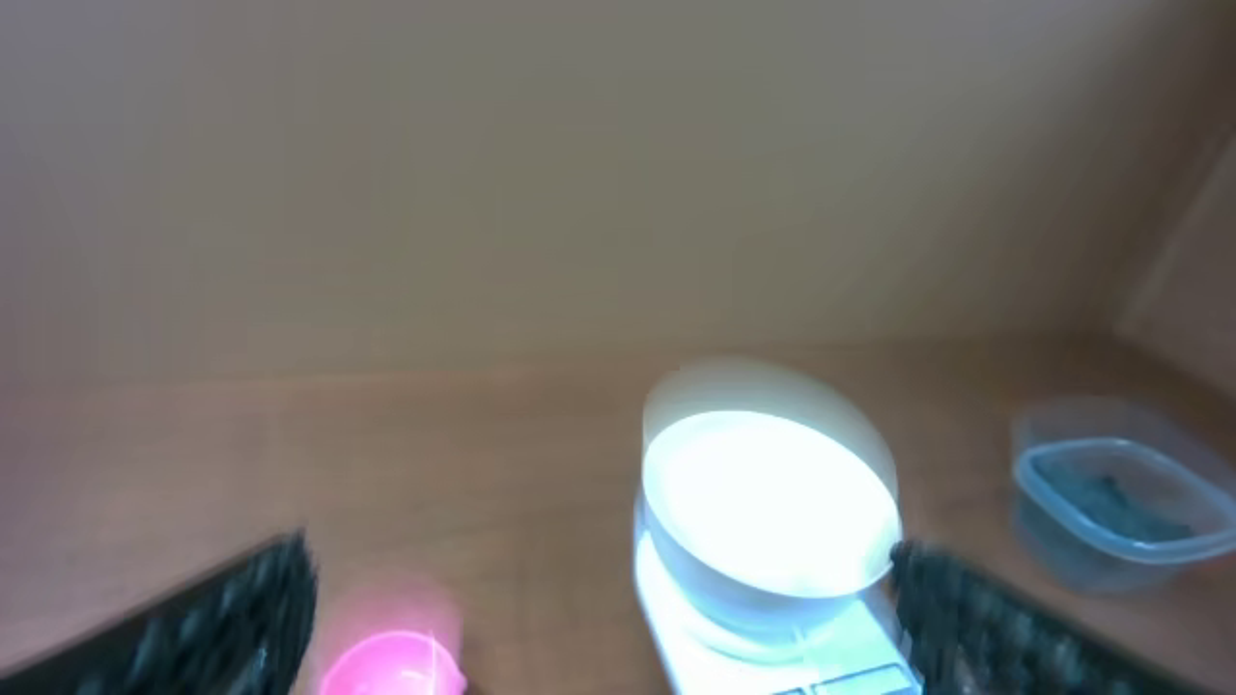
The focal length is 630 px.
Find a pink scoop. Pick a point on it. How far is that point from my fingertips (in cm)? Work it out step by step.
Where the fingertips would meet: pixel (613, 570), depth ≈ 9.5 cm
Pink scoop: pixel (396, 665), depth ≈ 37.2 cm
Ahead = object depth - fingertip depth = 37.2 - 9.5 = 27.7 cm
Right of the fingertips ≈ -13.2 cm
Down from the fingertips ≈ 15.5 cm
Distance = sqrt(ahead^2 + right^2 + down^2) = sqrt(27.7^2 + (-13.2)^2 + 15.5^2) = 34.4 cm
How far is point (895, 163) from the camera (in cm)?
69.7
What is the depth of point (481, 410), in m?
0.582
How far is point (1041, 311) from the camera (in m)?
0.904
